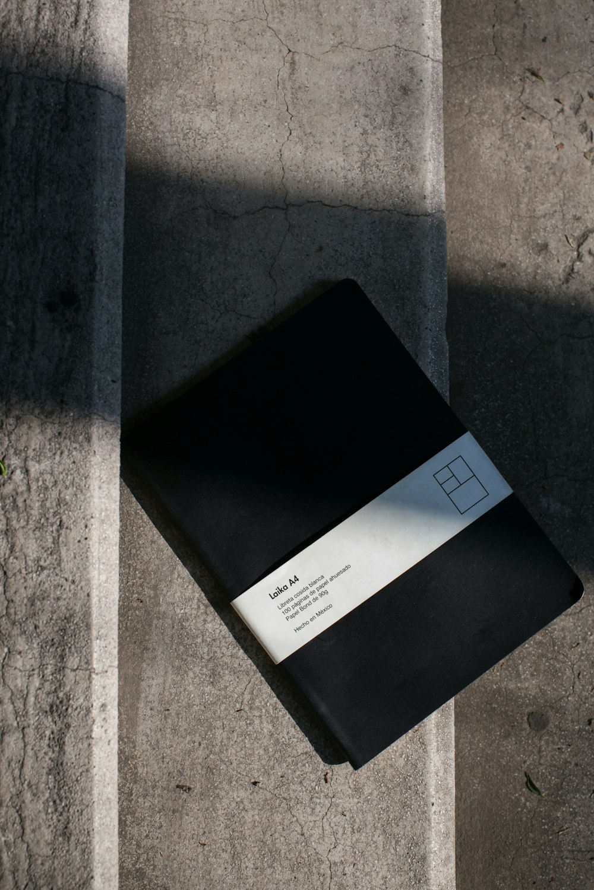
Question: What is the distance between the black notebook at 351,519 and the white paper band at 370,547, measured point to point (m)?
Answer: ~0.025 meters.

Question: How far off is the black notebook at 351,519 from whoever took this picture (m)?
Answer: ~0.554 meters.

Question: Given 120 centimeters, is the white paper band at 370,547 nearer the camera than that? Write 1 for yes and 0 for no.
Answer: 1

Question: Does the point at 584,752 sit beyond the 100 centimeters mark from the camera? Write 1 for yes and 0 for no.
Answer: 0

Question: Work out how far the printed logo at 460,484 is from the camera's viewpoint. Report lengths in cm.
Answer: ~57.1 centimeters.

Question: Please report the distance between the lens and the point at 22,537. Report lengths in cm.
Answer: ~49.0 centimeters.

